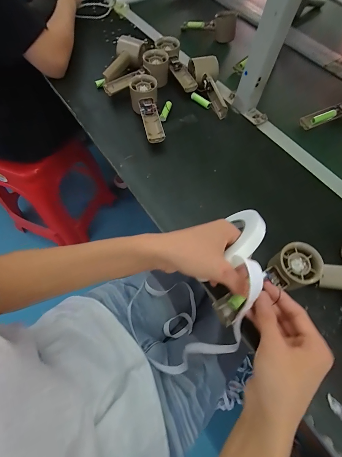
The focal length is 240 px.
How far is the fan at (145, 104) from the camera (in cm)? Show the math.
Opposite edges: (141, 74), (152, 144)
Real size ≈ 14.2 cm
Size in the image = √((152 - 141)² + (144 - 74)²) = 71 px
Distance = focal length · real size / size in the image = 240 · 14.2 / 71 = 48.0 cm
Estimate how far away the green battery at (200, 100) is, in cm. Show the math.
Opposite edges: (191, 94), (210, 107)
Real size ≈ 5.1 cm
Size in the image = √((210 - 191)² + (107 - 94)²) = 23 px
Distance = focal length · real size / size in the image = 240 · 5.1 / 23 = 53.2 cm
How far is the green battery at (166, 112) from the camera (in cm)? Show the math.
Opposite edges: (169, 100), (161, 121)
Real size ≈ 4.7 cm
Size in the image = √((169 - 161)² + (121 - 100)²) = 22 px
Distance = focal length · real size / size in the image = 240 · 4.7 / 22 = 51.3 cm
